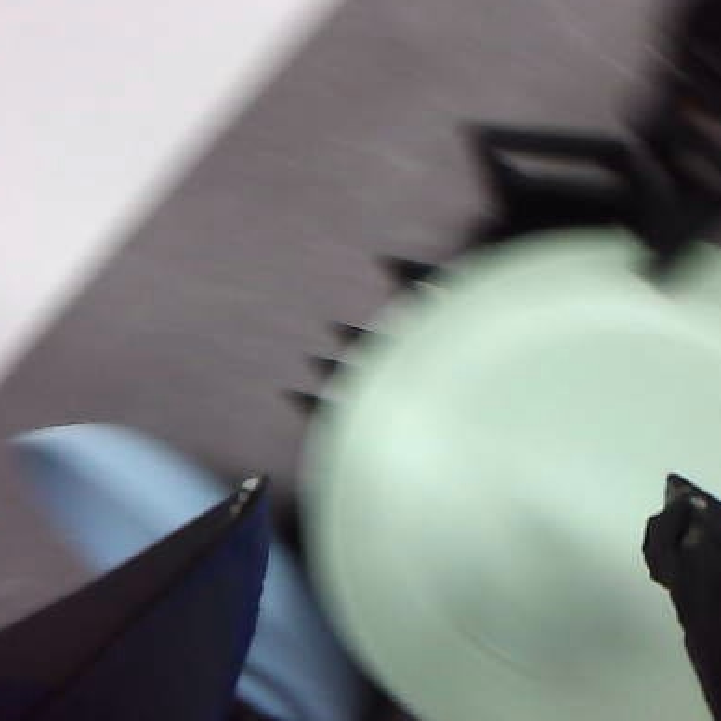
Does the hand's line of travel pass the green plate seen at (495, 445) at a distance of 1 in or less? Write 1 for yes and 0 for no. 0
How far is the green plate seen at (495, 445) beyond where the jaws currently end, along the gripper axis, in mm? 189
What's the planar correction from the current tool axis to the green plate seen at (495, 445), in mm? right: 12, then down: 89
